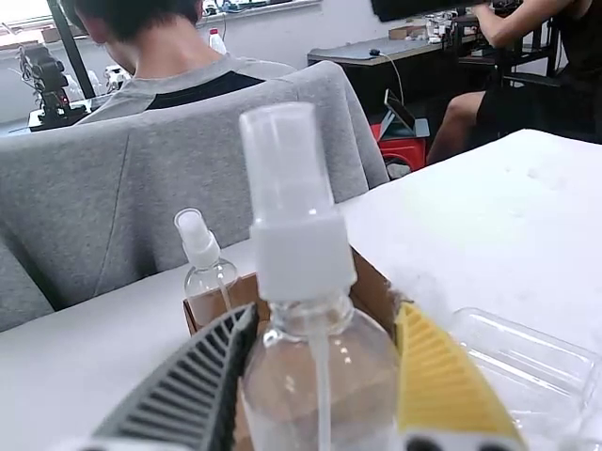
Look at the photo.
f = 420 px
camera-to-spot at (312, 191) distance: 93 mm
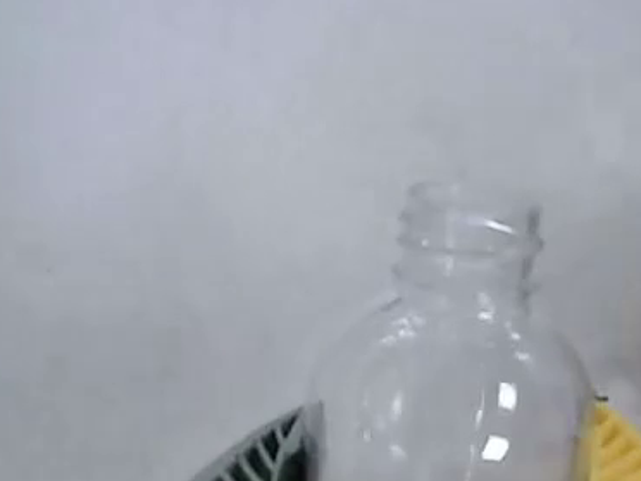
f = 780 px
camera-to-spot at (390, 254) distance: 227 mm
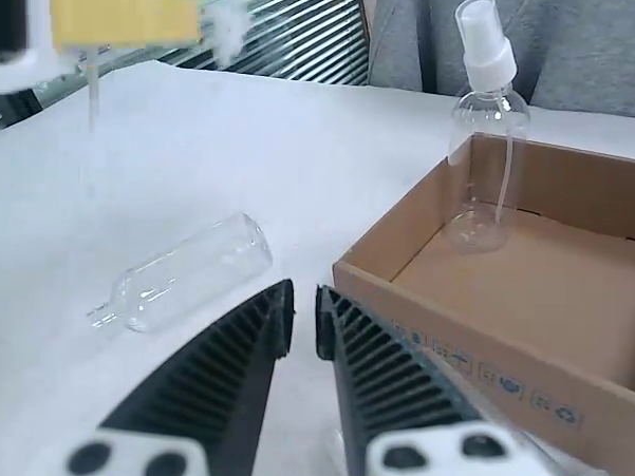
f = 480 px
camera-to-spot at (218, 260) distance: 329 mm
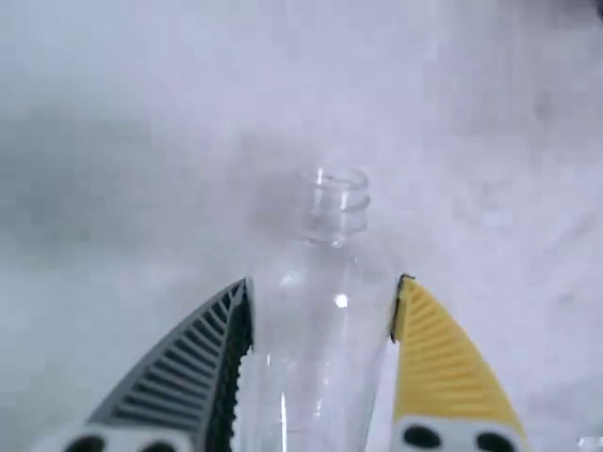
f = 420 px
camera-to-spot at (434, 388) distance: 89 mm
